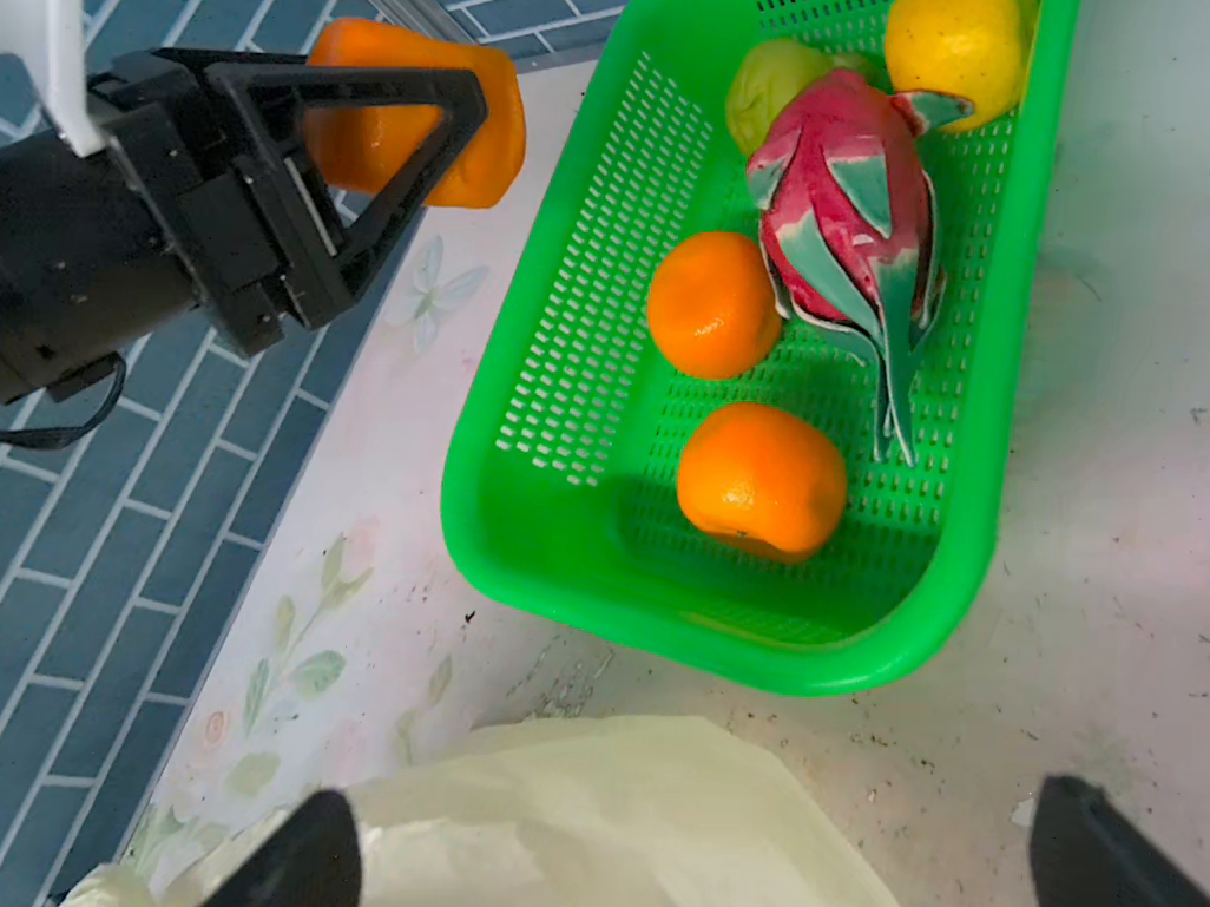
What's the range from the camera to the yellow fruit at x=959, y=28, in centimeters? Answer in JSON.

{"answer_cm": 37.7}

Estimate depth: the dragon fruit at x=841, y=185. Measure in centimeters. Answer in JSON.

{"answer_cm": 35.8}

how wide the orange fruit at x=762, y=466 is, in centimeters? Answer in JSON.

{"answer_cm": 7.5}

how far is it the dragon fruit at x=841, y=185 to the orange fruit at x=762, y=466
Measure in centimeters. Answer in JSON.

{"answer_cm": 12.3}

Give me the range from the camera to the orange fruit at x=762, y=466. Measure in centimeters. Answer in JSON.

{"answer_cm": 34.3}

